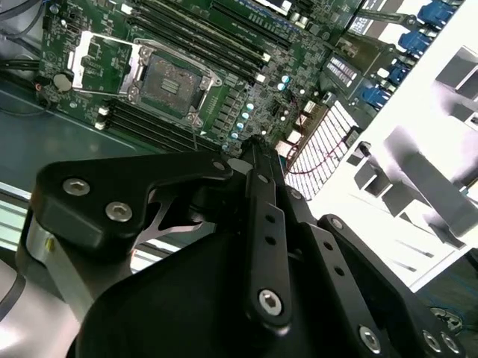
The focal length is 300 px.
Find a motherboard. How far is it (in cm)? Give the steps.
Pixel: (168, 74)
Opposite edges: (41, 78), (318, 78)
Apparent size = 318 - 41 = 277 px
True size ~ 31.6 cm
Distance = focal length * true size / apparent size = 300 * 31.6 / 277 = 34.2 cm
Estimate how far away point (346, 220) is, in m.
0.457
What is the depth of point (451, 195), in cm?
31.5
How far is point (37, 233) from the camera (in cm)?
7.5
